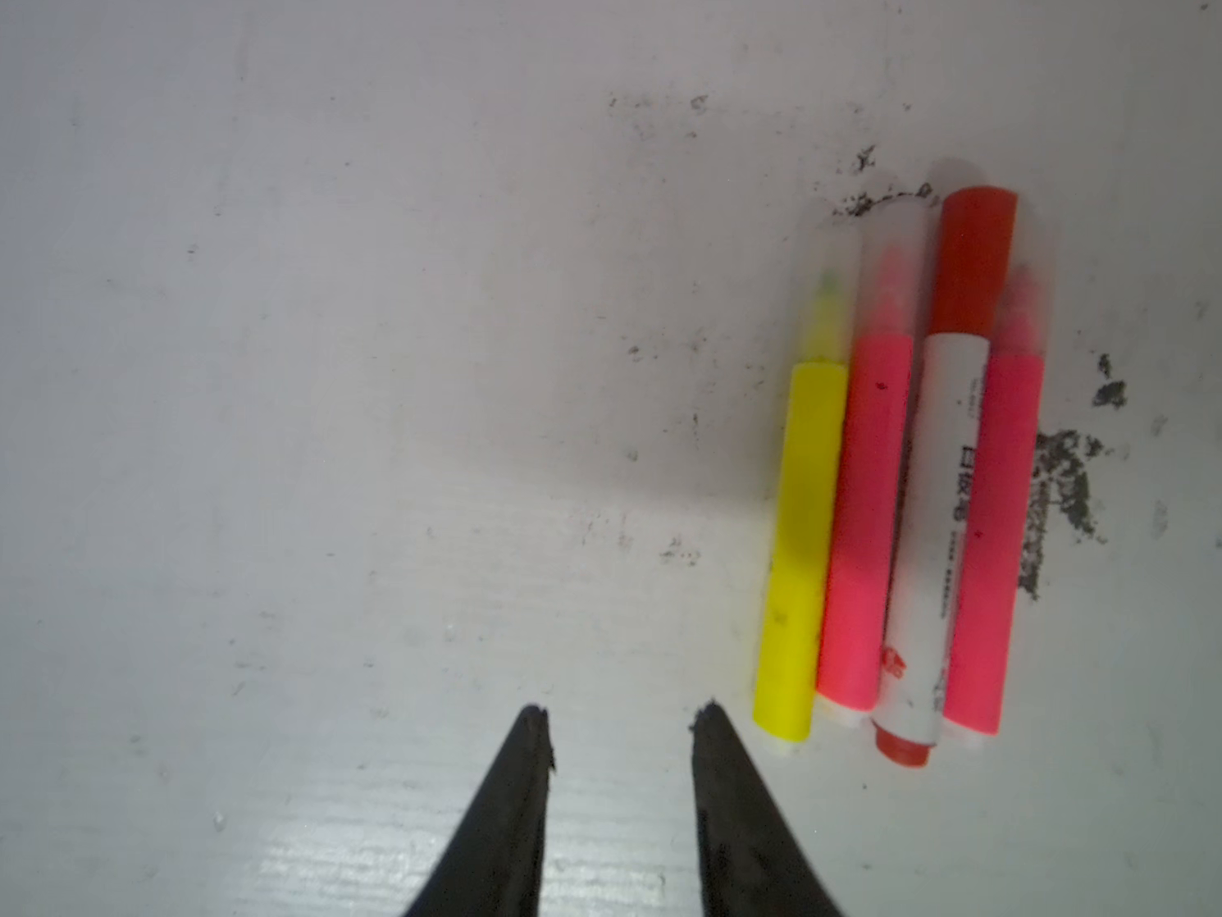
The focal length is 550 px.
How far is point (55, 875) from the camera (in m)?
0.162
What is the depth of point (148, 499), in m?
0.166
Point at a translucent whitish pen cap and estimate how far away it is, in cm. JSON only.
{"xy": [896, 228], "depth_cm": 15.0}
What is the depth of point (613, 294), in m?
0.165
